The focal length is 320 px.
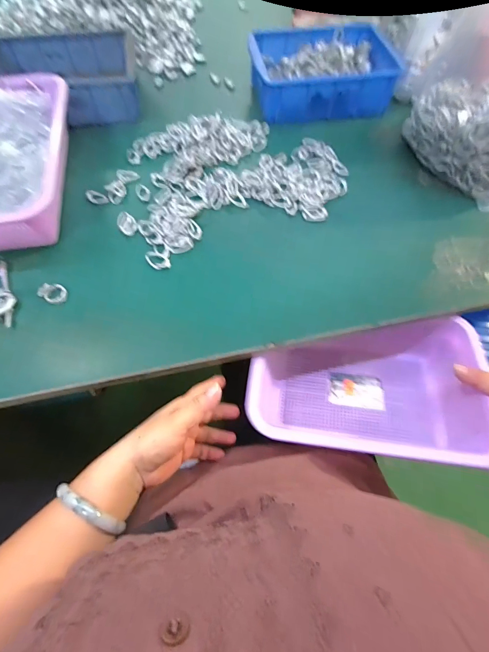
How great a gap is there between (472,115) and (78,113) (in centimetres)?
57.4

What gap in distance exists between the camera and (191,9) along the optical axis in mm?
746

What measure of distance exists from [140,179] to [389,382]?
46.7cm

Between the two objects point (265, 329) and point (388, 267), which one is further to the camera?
point (265, 329)

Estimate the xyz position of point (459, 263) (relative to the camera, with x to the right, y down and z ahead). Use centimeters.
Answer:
(28.1, -8.1, 42.3)

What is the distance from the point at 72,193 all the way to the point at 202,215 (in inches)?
7.93

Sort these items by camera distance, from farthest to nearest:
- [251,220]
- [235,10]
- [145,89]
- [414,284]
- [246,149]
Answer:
1. [235,10]
2. [145,89]
3. [246,149]
4. [251,220]
5. [414,284]

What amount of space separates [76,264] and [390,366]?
1.459 ft

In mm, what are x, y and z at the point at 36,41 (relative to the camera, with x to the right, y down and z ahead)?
(-369, -504, 573)

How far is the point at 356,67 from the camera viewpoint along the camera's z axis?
1.892 ft

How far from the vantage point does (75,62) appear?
0.60 m

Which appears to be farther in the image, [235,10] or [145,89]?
[235,10]

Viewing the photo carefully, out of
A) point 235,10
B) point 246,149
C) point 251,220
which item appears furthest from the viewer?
point 235,10

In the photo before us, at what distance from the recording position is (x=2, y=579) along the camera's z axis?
9.47 inches

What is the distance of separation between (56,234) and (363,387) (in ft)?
1.49

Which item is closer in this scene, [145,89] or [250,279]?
[250,279]

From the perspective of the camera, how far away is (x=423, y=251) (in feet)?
1.43

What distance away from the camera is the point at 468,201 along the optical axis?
48.3 cm

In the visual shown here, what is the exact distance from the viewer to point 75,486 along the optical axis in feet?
0.93

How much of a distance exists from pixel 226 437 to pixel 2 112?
21.22 inches

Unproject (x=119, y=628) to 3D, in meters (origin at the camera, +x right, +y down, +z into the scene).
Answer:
(-0.057, 0.136, 0.146)

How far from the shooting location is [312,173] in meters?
0.49

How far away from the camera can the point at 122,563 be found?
184 mm
